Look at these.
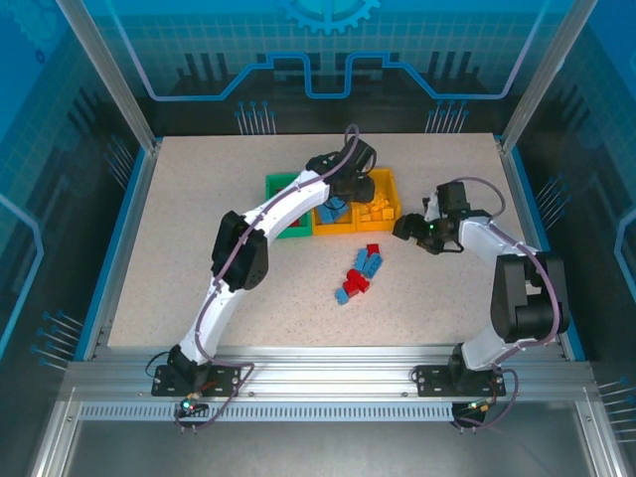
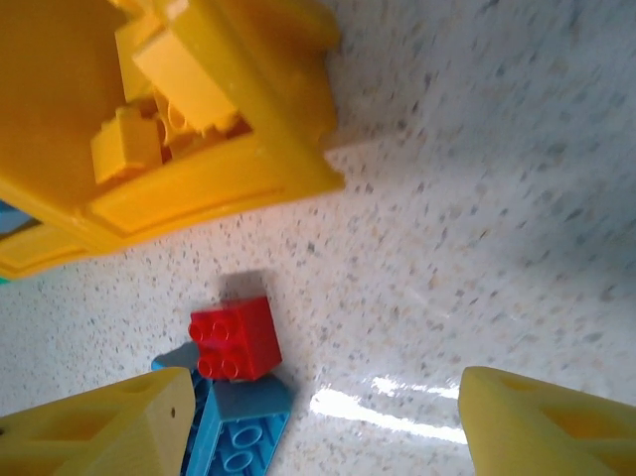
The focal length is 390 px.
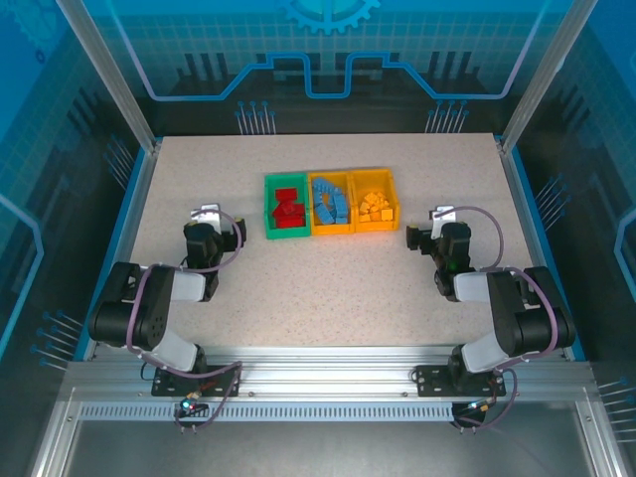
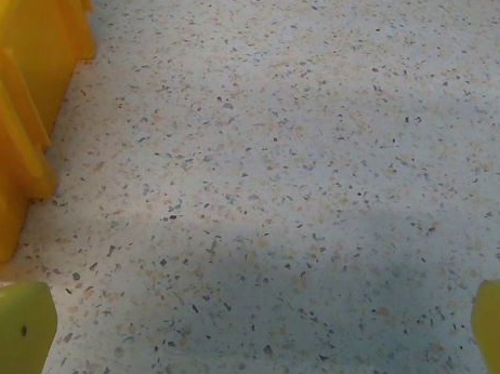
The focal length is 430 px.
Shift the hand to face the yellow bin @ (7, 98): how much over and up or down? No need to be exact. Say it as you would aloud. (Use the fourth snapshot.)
three inches to the left and one inch up
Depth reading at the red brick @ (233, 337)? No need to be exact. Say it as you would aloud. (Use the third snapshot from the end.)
six inches
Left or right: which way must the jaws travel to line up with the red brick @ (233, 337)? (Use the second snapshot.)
left
